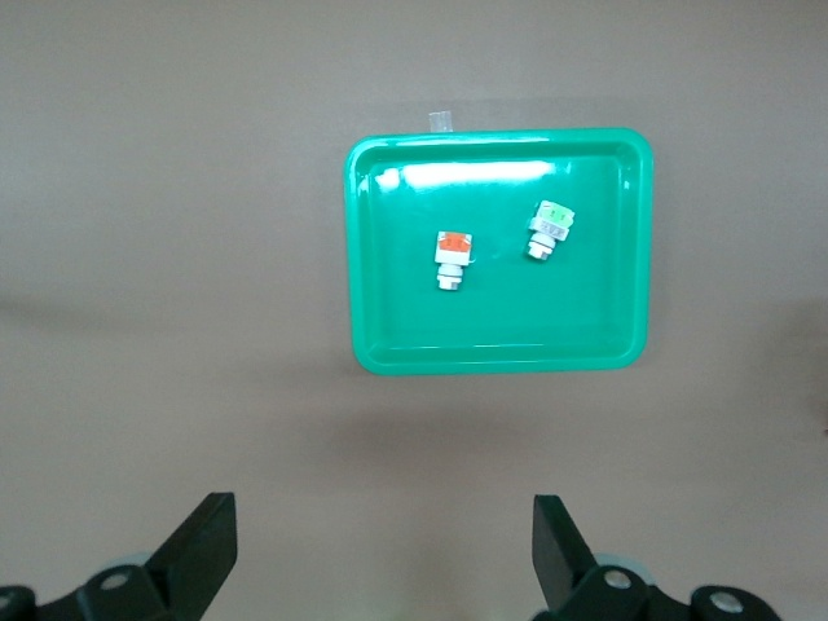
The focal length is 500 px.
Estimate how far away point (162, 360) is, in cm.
60.6
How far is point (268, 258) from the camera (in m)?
0.58
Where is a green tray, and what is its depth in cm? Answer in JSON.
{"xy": [522, 313], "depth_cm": 59.1}
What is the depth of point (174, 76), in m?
0.56
